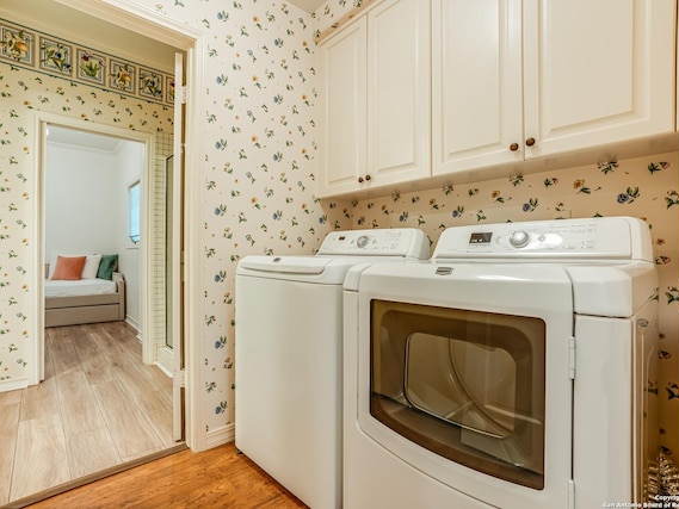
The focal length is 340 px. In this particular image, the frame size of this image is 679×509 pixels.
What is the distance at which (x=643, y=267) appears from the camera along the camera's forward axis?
0.96 meters

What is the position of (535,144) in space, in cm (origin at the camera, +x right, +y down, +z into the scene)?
(70, -40, 127)

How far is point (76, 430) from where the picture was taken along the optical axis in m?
1.79

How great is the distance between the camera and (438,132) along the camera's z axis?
1522 millimetres

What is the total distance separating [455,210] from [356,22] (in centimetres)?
116

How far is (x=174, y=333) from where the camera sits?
1735mm

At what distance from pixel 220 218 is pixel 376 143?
2.91ft

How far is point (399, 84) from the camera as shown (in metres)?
1.66

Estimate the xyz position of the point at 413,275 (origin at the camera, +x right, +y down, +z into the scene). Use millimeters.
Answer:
(205, 60, 967)

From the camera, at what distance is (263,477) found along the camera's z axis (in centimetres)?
147

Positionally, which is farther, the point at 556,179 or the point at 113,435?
the point at 113,435

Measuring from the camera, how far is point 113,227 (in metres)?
5.53

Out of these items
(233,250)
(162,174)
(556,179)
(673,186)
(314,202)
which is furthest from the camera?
(162,174)

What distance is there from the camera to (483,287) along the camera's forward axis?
2.71 ft

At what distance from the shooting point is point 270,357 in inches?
55.6

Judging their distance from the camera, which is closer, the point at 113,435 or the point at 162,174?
the point at 113,435

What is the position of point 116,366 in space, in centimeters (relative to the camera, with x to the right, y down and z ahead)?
(-187, 94, 277)

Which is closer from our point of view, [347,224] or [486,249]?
[486,249]

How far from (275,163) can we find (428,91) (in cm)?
88

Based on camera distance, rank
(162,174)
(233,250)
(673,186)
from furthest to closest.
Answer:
(162,174), (233,250), (673,186)

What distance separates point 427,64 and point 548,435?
1.47m

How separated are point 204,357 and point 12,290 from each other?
1880 millimetres

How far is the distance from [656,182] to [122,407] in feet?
9.45
